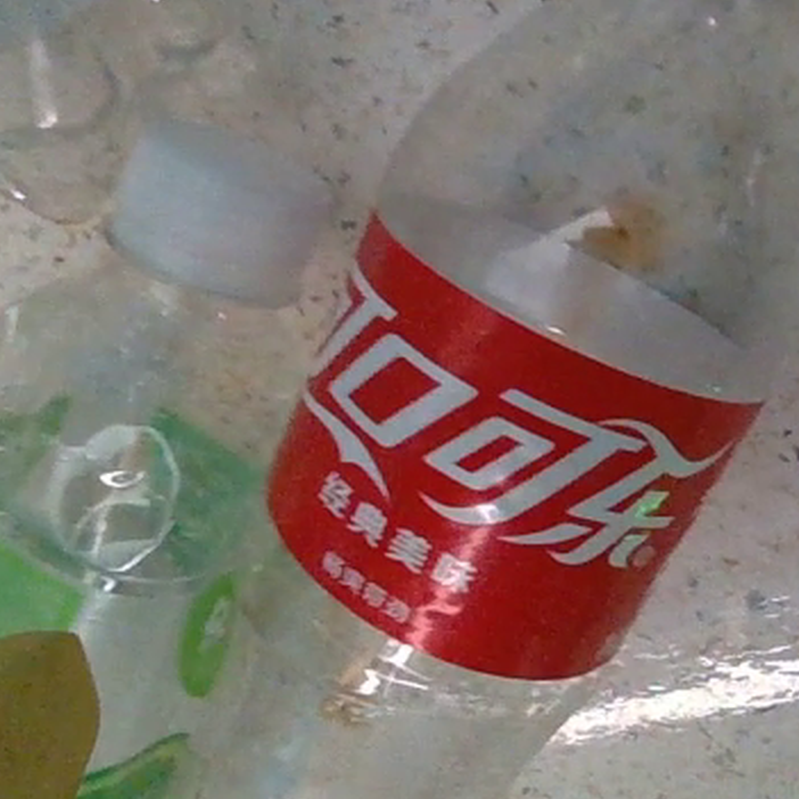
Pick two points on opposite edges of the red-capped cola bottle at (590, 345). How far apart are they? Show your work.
True size ≈ 5.6 cm
Opposite edges: (358, 255), (757, 411)
Size in pixels = sqrt((757 - 358)^2 + (411 - 255)^2) = 428 px
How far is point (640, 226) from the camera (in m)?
0.117
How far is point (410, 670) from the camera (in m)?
0.116
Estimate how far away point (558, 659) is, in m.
0.117
